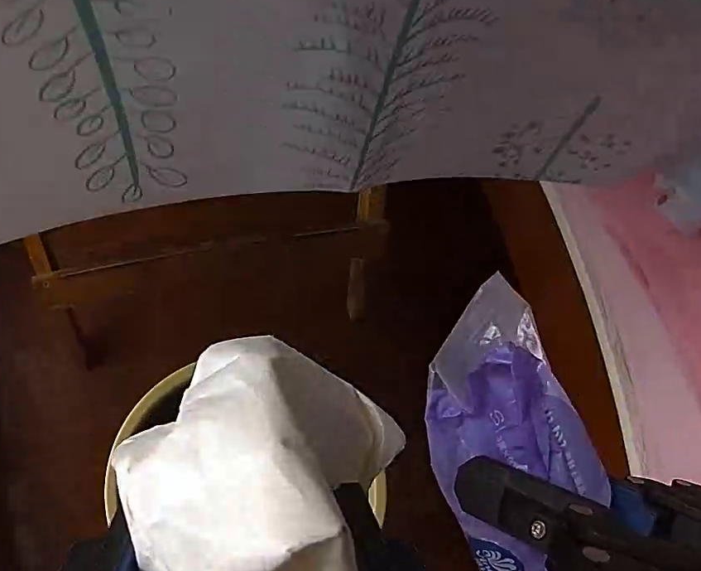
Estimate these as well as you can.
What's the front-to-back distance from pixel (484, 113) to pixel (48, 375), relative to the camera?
Around 15.9 inches, I think.
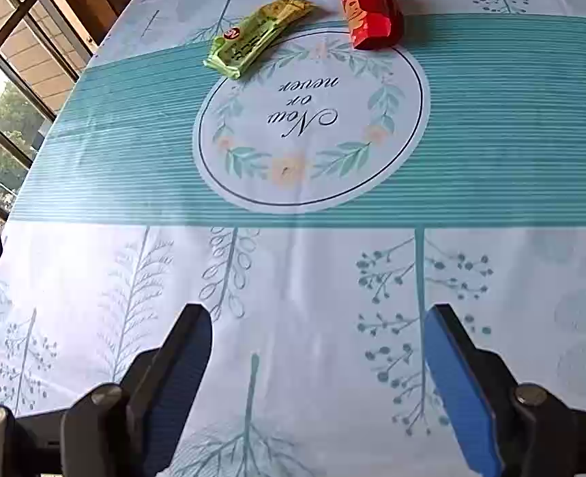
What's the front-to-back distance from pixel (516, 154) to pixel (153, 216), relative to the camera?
Around 2.8 inches, I think.
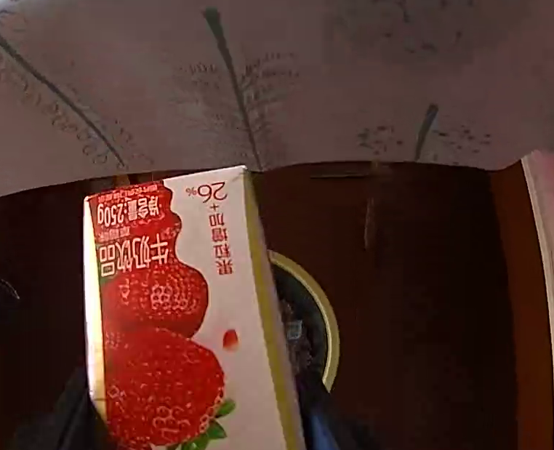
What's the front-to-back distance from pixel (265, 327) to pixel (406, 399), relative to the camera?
Around 23.1 inches, I think.
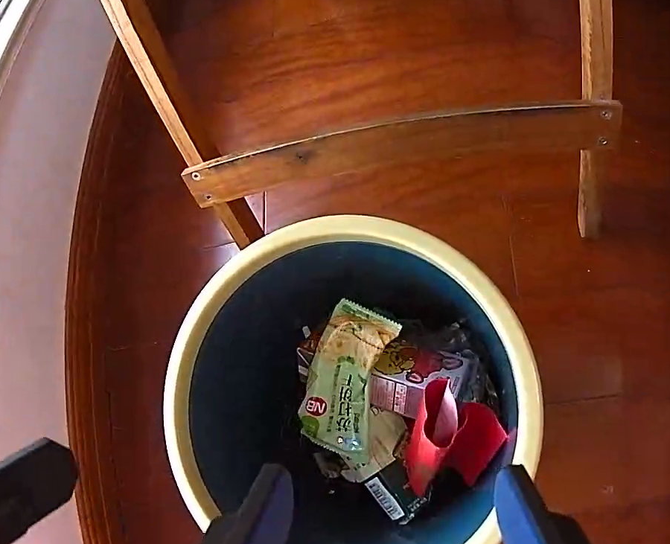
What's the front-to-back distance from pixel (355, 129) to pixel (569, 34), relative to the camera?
Around 5.3 inches, I think.
